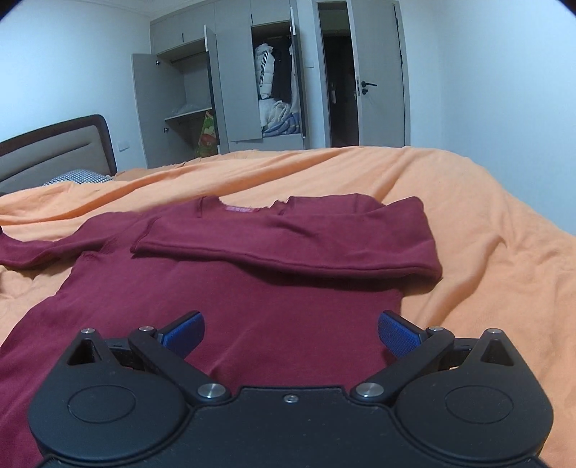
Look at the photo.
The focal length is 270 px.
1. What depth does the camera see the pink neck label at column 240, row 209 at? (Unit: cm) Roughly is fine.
Roughly 42 cm
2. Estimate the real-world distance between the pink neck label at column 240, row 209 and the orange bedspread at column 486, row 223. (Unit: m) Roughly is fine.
Roughly 0.36 m
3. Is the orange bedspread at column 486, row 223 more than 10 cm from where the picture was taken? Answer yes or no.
Yes
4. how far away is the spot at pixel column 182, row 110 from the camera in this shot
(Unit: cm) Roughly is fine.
Roughly 296 cm
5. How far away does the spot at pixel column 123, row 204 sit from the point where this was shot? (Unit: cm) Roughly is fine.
Roughly 53 cm
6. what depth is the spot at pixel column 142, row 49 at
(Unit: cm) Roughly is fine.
Roughly 214 cm
